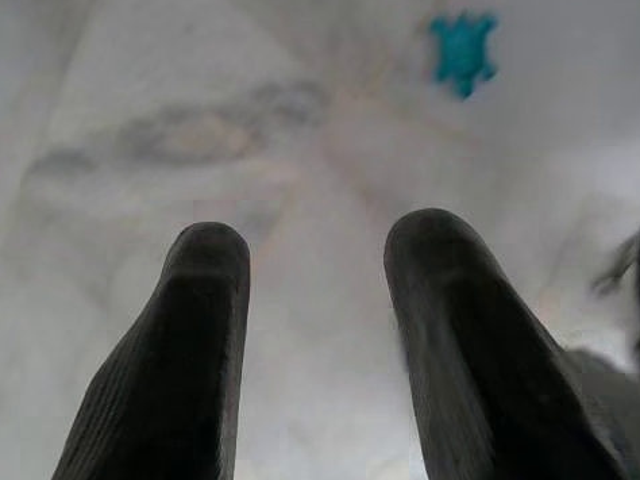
Seen from the camera, the spot at x=89, y=221 lies at a depth of 66.3 cm.
The depth of the spot at x=209, y=106 is 64.0 cm.
Judging by eye, the spot at x=85, y=137 is 66.4 cm from the camera.
The spot at x=292, y=427 appears at a camera distance of 65.5 cm.
The vector from the spot at x=278, y=189 to the spot at x=209, y=106 has a length of 12.8 cm.
Measured point to point, the spot at x=408, y=172 and the spot at x=89, y=221 are 38.5 cm apart.
distance from the spot at x=85, y=137 to the spot at x=292, y=427 is roughly 43.0 cm
